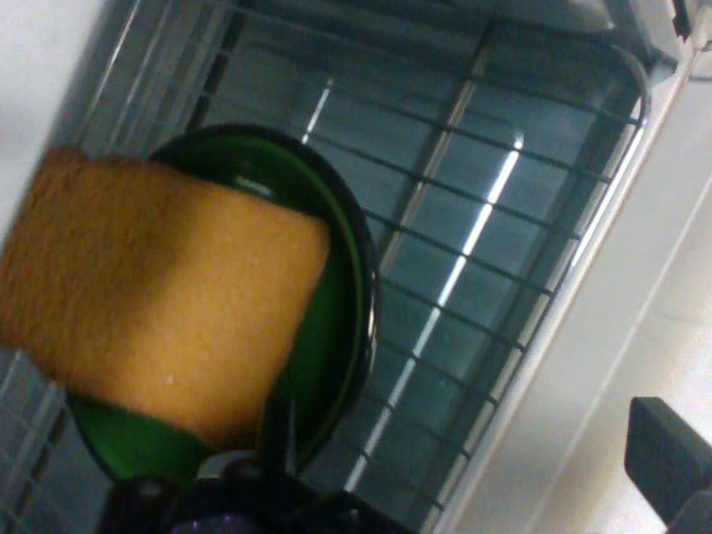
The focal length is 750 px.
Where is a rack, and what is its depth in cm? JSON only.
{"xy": [493, 232], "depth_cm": 33.8}
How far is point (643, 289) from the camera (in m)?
0.29
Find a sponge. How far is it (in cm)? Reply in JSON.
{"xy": [151, 311], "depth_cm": 30.7}
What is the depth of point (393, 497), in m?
0.34
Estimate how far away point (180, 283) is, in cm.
30.7
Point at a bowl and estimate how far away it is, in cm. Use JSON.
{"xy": [337, 311], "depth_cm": 30.9}
